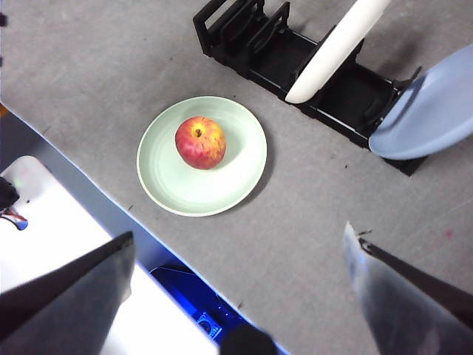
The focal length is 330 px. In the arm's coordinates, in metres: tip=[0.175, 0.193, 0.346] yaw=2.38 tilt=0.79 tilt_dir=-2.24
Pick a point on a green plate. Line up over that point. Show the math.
Green plate: at (186, 190)
Where the gripper would land: (262, 300)
Offset right in the picture ≈ -0.112 m
Offset up in the picture ≈ 0.155 m
Picture right, in the arm's axes = (cos(yaw), sin(yaw)) = (cos(2.38), sin(2.38)) = (-0.724, 0.690)
Picture up, in the arm's axes = (-sin(yaw), cos(yaw)) = (-0.690, -0.724)
Move = offset right * picture right + offset up * picture up = -0.112 * (-0.724, 0.690) + 0.155 * (-0.690, -0.724) = (-0.026, -0.190) m
Goal = tip + move = (0.175, 0.193) + (-0.026, -0.190) = (0.149, 0.003) m
Distance to move = sqrt((-0.026)^2 + (-0.190)^2) = 0.192 m
Lined up to begin with (within 0.02 m)? 0.192 >= 0.02, so no
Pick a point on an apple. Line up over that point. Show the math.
Apple: at (201, 143)
Where the gripper would land: (262, 300)
Offset right in the picture ≈ -0.079 m
Offset up in the picture ≈ 0.196 m
Picture right, in the arm's axes = (cos(yaw), sin(yaw)) = (cos(2.38), sin(2.38)) = (-0.724, 0.690)
Picture up, in the arm's axes = (-sin(yaw), cos(yaw)) = (-0.690, -0.724)
Move = offset right * picture right + offset up * picture up = -0.079 * (-0.724, 0.690) + 0.196 * (-0.690, -0.724) = (-0.078, -0.196) m
Goal = tip + move = (0.175, 0.193) + (-0.078, -0.196) = (0.097, -0.003) m
Distance to move = sqrt((-0.078)^2 + (-0.196)^2) = 0.211 m
Lined up to begin with (within 0.02 m)? 0.211 >= 0.02, so no
